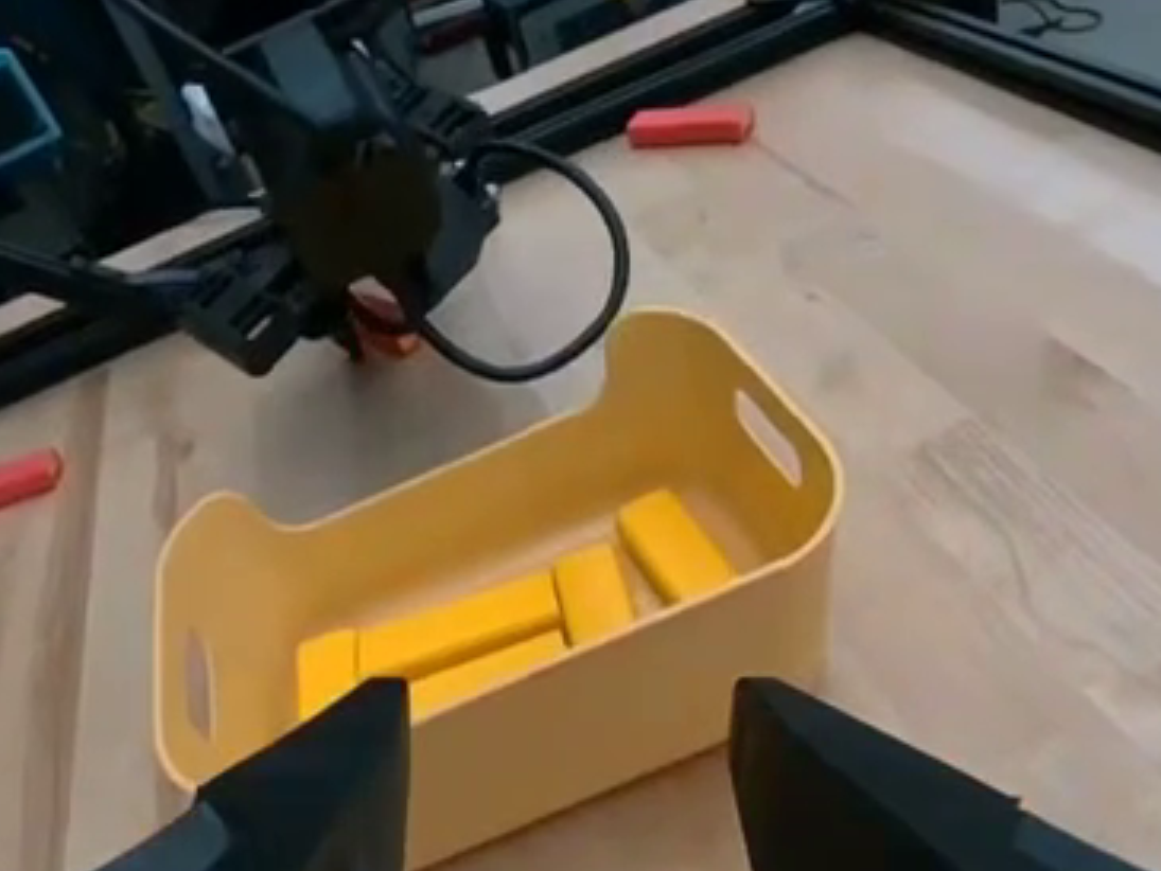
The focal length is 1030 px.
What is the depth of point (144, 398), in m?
0.617
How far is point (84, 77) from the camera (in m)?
2.443
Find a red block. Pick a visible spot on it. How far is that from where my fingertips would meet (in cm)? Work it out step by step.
Where the fingertips would meet: at (581, 709), depth: about 10.9 cm
Red block: at (701, 122), depth: about 60.4 cm
Forward = object depth - fingertip depth = 60.4 - 10.9 = 49.5 cm
Right of the fingertips: about 11.9 cm
Down from the fingertips: about -26.2 cm
Distance = sqrt(forward^2 + right^2 + down^2) = sqrt(49.5^2 + 11.9^2 + (-26.2)^2) = 57.3 cm
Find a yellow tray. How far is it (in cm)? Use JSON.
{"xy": [691, 424], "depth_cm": 36.4}
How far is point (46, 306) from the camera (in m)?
0.746
